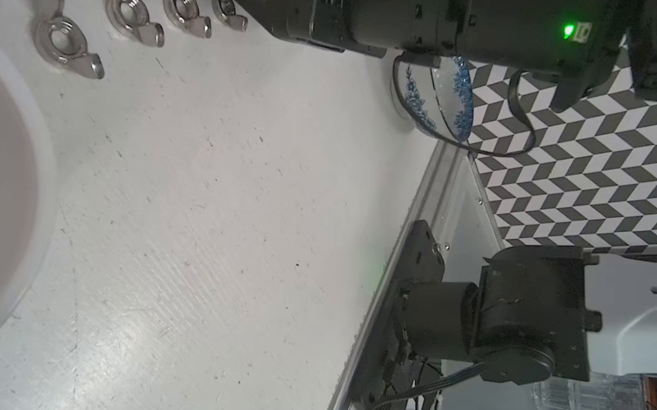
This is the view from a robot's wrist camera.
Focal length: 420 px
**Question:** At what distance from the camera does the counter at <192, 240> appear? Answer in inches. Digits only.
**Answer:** 8.4

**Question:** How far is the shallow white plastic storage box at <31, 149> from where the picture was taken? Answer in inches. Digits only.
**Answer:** 3.8

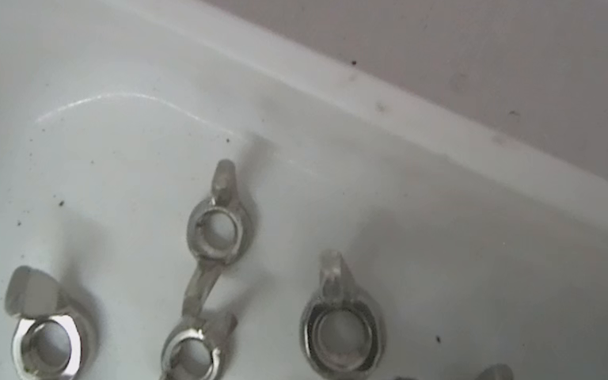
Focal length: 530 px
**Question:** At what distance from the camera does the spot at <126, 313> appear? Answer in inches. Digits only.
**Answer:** 5.3

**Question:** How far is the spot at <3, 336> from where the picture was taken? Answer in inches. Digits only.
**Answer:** 5.3

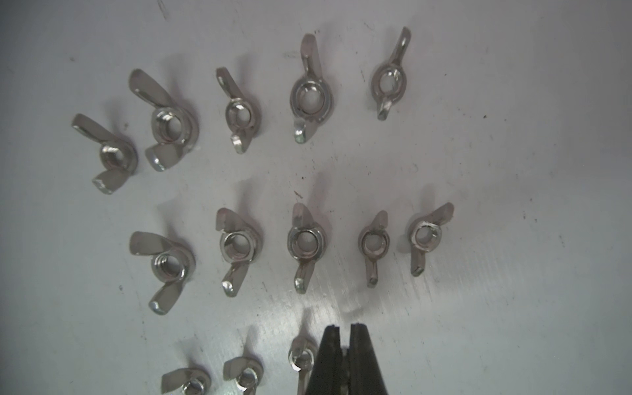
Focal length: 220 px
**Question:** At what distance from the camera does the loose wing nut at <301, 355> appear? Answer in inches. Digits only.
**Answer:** 4.8

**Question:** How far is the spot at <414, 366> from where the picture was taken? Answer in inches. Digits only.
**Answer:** 4.9

